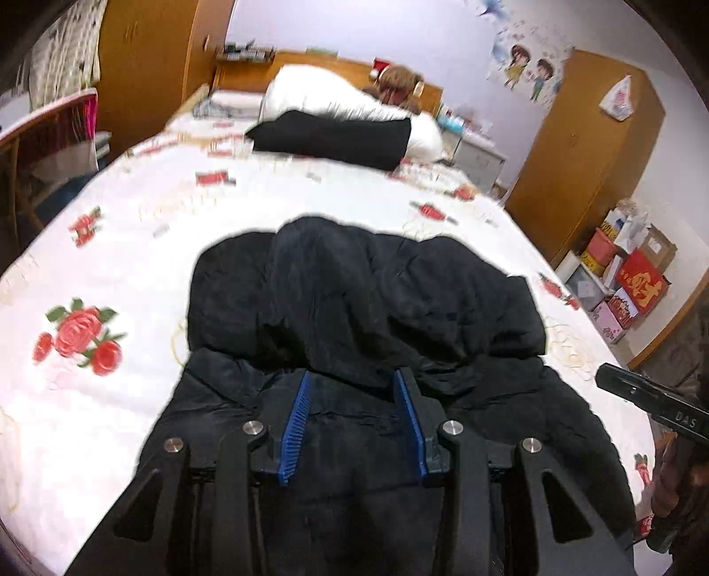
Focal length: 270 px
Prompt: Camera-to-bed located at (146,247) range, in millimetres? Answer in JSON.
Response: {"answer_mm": 357}

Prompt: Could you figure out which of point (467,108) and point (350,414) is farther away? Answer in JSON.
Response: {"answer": "point (467,108)"}

